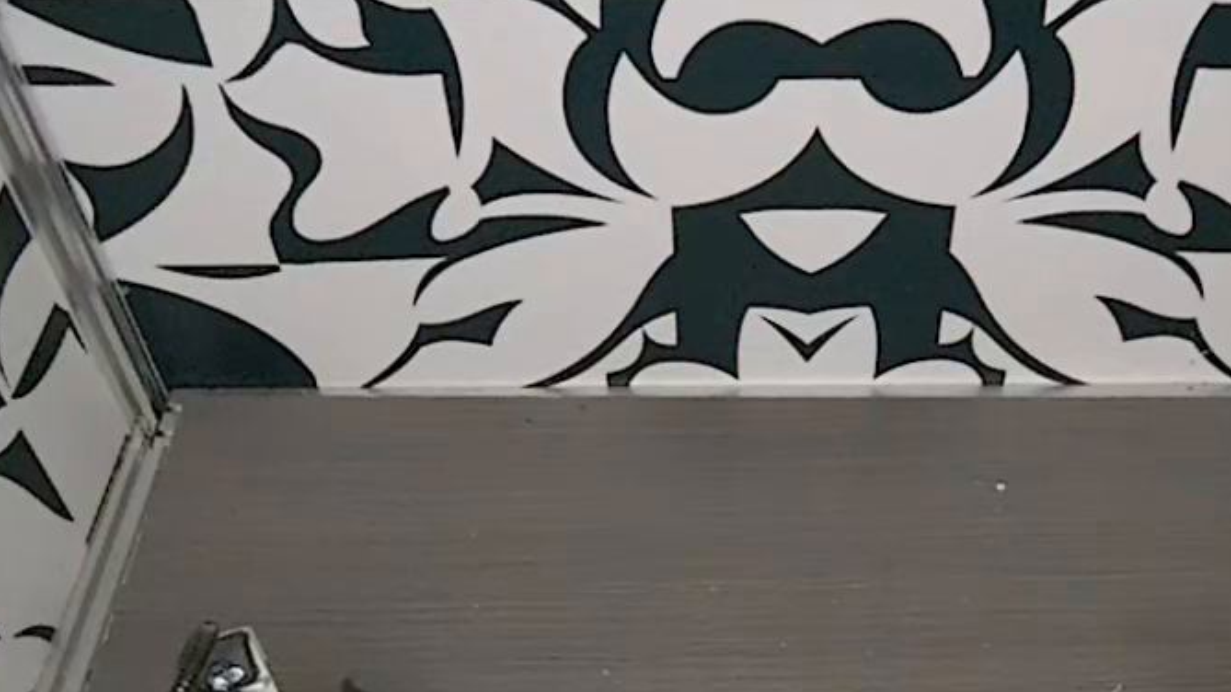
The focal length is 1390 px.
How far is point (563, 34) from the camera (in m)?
1.00
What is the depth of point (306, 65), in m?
1.02
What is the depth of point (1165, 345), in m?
1.25
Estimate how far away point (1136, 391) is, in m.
1.27
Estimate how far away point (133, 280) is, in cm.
117.8
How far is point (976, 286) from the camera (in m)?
1.19
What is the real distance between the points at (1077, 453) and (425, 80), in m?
0.63
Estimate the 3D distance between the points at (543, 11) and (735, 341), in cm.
33.8
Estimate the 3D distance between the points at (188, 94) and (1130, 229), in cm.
74.9
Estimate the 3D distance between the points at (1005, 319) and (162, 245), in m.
0.71
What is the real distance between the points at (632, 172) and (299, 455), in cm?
40.4
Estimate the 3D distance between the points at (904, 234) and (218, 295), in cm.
58.1
